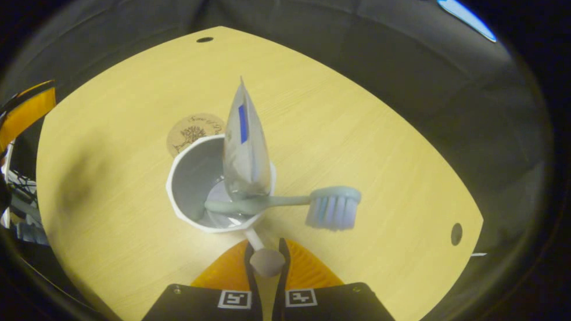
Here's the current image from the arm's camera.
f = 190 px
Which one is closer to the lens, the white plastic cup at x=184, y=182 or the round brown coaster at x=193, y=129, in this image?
white plastic cup

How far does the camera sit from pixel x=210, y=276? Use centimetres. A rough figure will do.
8

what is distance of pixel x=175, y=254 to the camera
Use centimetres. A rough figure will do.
17

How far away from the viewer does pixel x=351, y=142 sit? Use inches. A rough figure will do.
12

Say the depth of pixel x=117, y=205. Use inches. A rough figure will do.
7

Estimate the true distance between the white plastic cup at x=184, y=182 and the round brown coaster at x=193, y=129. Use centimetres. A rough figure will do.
16

